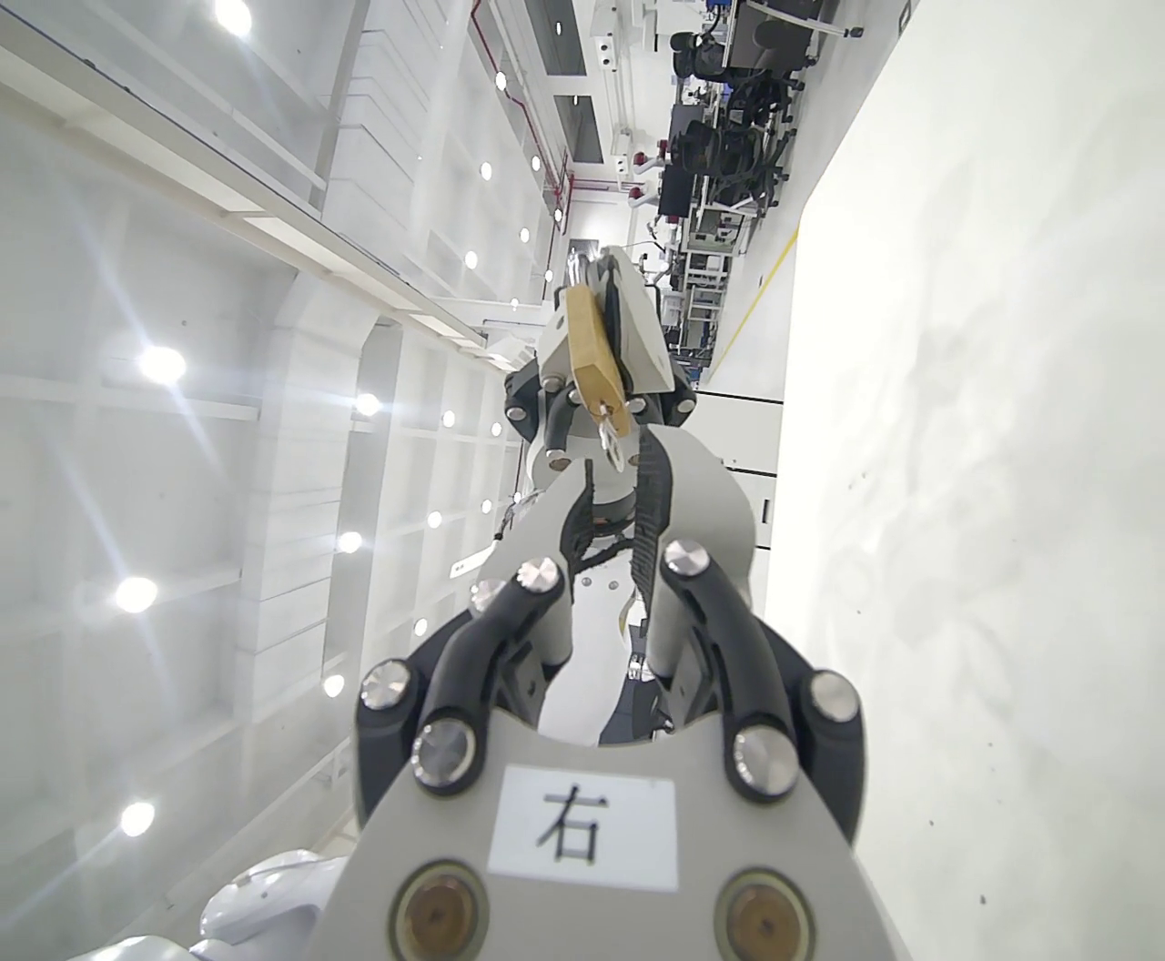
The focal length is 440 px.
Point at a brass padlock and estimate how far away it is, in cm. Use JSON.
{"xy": [592, 351], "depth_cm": 13.3}
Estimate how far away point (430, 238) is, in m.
4.336
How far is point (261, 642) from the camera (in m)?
3.205
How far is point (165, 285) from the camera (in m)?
2.454
